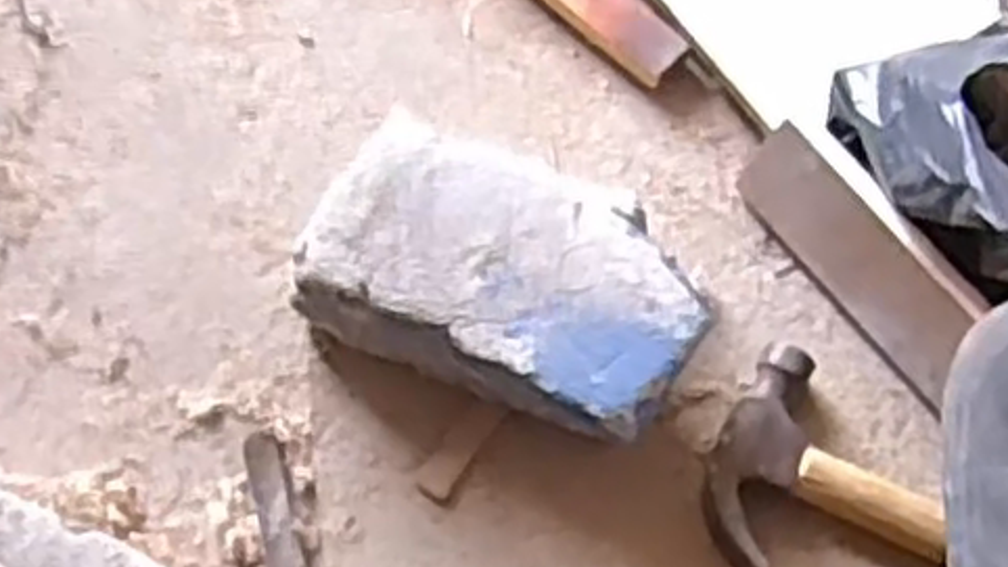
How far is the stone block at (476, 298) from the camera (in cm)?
76.2
